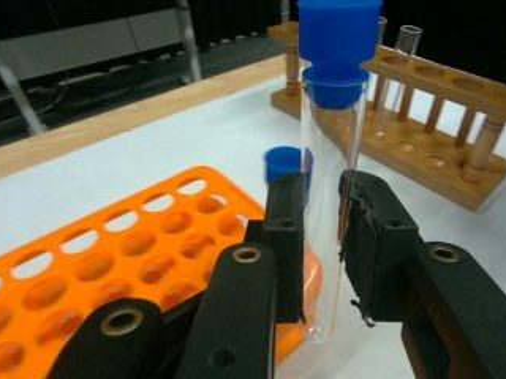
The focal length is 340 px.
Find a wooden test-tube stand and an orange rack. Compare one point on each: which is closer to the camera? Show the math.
Wooden test-tube stand: pixel (451, 165), depth ~ 28.8 cm
Orange rack: pixel (139, 250), depth ~ 17.9 cm
Comparison: 17.9 < 28.8
Closer: orange rack
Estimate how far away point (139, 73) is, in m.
1.926
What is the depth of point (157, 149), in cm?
32.8
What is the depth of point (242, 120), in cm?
36.8
